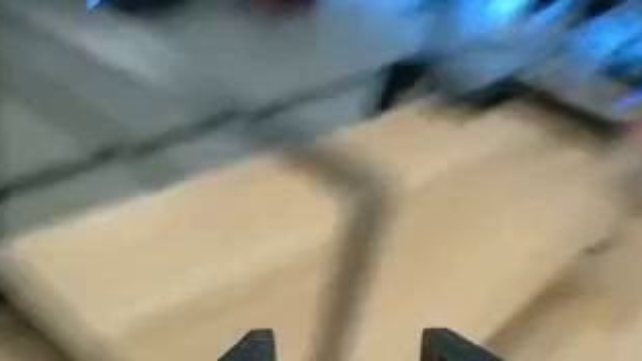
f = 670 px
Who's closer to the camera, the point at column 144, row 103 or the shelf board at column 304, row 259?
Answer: shelf board at column 304, row 259
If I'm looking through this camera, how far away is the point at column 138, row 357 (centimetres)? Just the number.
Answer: 29.9
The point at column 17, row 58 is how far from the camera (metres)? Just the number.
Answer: 2.937
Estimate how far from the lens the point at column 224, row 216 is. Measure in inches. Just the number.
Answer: 16.8
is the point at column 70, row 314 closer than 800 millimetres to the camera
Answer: yes
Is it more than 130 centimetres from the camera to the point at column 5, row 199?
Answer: yes
